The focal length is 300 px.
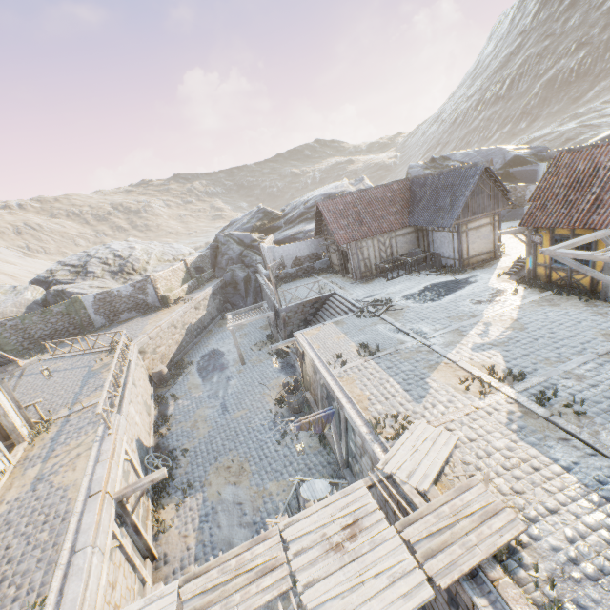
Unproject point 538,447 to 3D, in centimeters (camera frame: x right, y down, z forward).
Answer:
(546, 332, 711)

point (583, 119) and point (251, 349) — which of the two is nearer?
point (251, 349)

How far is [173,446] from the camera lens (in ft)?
49.5

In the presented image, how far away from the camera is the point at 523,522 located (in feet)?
19.0

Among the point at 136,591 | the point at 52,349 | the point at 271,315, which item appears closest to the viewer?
the point at 136,591

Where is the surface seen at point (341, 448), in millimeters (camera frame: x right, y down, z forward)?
(1308, 5115, 10875)

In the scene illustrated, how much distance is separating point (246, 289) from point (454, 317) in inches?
925

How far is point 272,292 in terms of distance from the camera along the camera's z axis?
73.8 ft

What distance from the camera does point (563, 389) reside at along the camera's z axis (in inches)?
336

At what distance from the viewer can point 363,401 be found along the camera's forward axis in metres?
9.98

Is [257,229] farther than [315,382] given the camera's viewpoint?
Yes

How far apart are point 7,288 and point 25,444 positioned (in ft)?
79.9

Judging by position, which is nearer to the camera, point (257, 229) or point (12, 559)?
point (12, 559)

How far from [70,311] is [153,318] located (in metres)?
7.19

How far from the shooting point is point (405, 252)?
22500mm

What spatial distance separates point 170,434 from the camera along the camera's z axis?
16078 millimetres

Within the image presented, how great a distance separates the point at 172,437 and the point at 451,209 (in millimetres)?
20247

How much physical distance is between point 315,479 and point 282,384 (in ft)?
23.6

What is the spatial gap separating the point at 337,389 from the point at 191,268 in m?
27.8

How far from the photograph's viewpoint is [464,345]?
11.6 meters

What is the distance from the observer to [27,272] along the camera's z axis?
190ft

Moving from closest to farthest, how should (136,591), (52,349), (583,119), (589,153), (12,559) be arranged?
(12,559) → (136,591) → (589,153) → (52,349) → (583,119)

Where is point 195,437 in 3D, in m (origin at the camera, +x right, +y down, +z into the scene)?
(-5.50, 6.66, 15.38)
